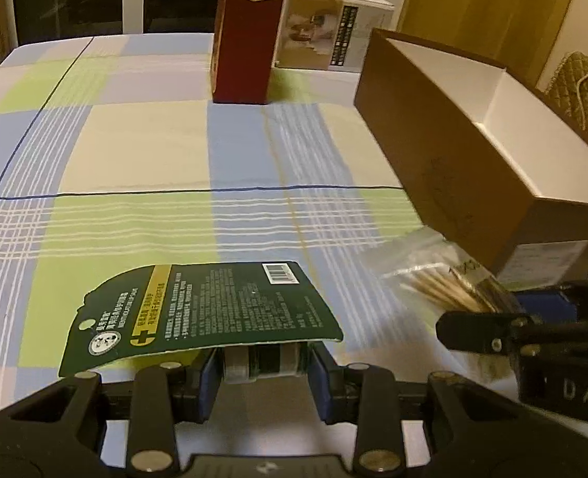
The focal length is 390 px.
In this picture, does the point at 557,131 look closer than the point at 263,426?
No

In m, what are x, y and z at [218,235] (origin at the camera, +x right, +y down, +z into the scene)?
(-0.061, -0.003, 0.312)

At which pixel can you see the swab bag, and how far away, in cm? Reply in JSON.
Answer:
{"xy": [437, 277], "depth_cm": 18.1}

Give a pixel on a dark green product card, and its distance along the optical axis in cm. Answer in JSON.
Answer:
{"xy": [202, 309], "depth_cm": 14.3}

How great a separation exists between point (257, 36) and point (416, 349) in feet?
1.203

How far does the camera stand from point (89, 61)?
509mm

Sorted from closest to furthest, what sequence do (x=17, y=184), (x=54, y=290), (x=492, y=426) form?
(x=492, y=426) → (x=54, y=290) → (x=17, y=184)

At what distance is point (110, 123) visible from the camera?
0.397 metres

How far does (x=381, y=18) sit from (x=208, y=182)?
42.6 cm

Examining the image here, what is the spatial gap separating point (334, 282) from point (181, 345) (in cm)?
19.0

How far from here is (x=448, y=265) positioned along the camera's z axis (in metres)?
0.183

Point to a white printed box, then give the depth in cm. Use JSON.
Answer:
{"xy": [327, 31], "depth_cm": 54.7}

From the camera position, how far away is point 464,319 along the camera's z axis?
16.1 cm

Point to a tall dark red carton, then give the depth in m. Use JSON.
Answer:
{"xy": [244, 52], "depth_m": 0.417}

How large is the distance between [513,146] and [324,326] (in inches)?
21.05

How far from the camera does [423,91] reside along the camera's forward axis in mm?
351

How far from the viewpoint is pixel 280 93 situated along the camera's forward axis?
20.02 inches

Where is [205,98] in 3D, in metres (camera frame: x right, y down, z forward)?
(-0.111, -0.180, 0.468)

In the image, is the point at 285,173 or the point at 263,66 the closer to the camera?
the point at 285,173

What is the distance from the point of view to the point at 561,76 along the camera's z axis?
0.761 metres

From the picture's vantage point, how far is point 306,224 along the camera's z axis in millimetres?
341
